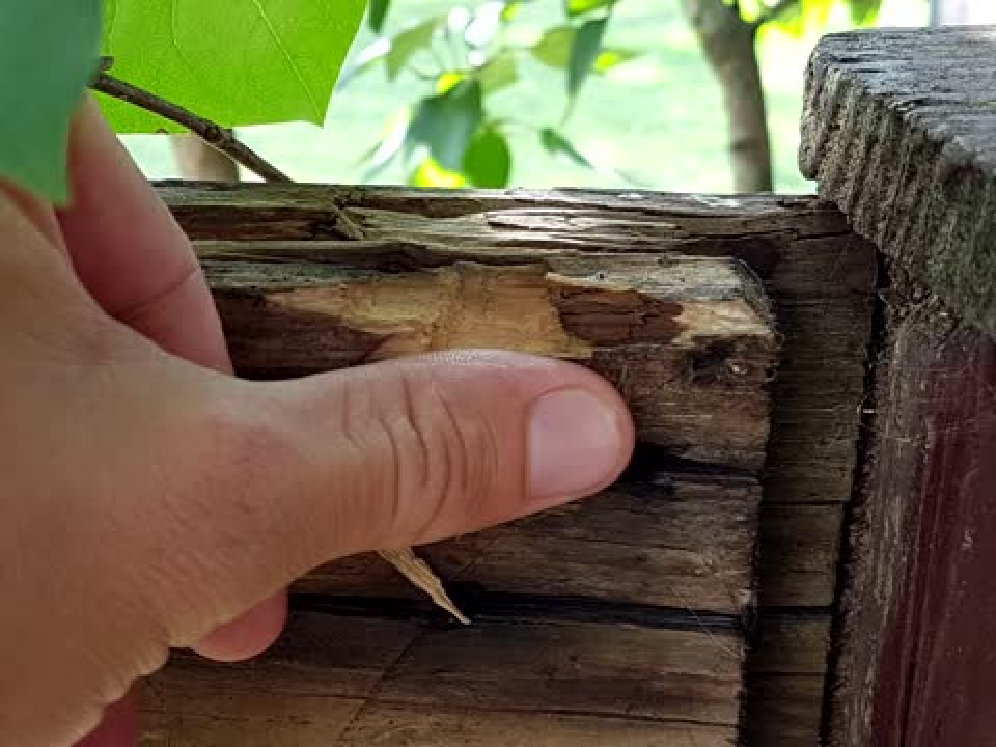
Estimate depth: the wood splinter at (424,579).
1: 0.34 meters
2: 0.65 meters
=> 1
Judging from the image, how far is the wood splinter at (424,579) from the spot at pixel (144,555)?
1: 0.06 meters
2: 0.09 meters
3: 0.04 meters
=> 1
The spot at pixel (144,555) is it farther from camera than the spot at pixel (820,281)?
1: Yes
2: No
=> 2
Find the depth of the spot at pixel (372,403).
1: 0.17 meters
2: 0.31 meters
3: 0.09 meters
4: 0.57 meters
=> 2
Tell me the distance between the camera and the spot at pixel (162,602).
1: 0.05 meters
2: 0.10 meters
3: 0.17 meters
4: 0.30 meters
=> 4
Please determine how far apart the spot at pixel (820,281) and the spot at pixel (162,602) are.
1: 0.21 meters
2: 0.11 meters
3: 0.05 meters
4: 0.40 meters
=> 2
